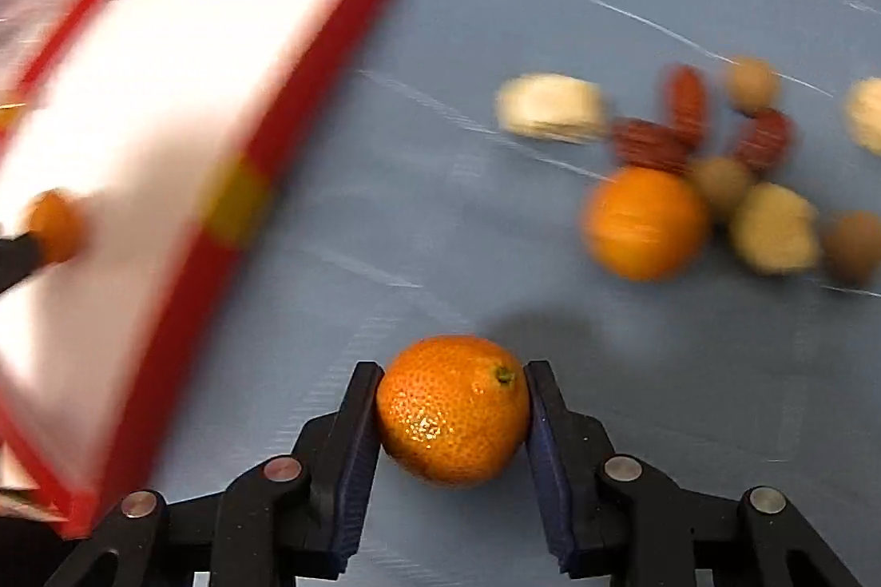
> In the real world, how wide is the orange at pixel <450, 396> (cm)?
3.2 centimeters.
